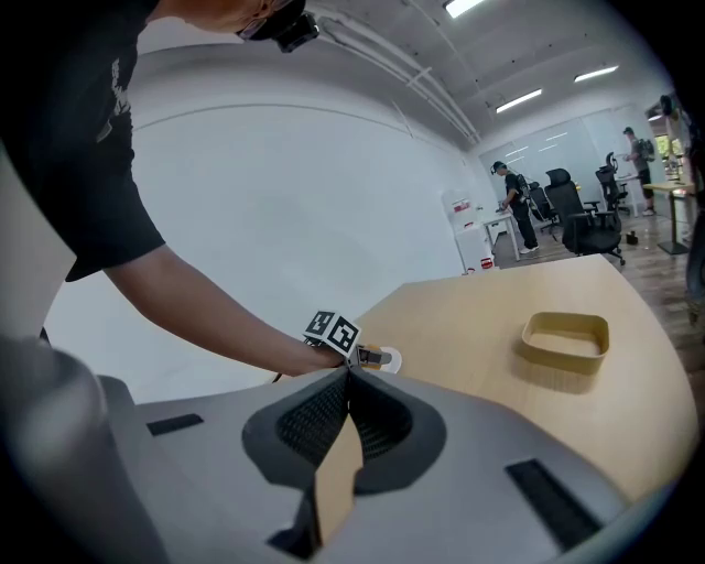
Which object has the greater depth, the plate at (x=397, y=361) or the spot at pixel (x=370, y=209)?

Looks like the spot at pixel (x=370, y=209).

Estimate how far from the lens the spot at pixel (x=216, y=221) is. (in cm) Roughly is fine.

50 centimeters from the camera.

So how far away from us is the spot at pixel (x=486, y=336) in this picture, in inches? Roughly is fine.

Looks like 13 inches.

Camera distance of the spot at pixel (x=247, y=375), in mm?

Its depth is about 507 millimeters.

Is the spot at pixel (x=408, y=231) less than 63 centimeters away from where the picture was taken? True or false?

false

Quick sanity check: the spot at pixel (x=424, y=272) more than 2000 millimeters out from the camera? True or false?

false

